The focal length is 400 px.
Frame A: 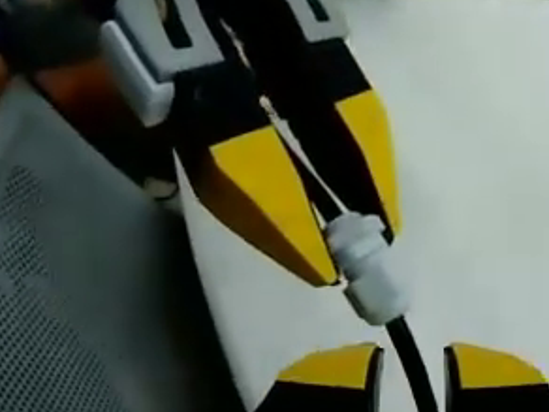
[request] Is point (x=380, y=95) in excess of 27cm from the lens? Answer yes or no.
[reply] yes
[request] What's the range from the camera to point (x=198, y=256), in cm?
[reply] 31.1cm
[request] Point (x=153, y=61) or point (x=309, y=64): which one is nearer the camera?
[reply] point (x=153, y=61)
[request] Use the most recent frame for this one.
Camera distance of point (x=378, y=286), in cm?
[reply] 10.9cm
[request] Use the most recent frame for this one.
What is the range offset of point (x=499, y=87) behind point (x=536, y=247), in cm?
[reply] 13.0cm
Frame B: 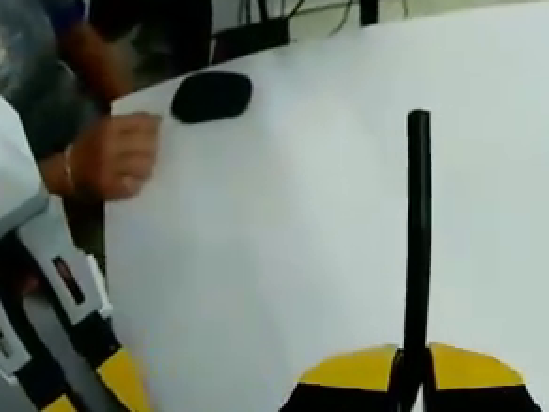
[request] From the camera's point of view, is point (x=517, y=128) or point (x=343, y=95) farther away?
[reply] point (x=343, y=95)
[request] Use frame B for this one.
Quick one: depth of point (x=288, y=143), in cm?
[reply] 40.6cm
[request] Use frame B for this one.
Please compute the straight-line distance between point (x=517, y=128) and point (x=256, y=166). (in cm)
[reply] 28.3cm
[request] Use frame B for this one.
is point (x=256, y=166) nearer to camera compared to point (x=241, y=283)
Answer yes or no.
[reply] no
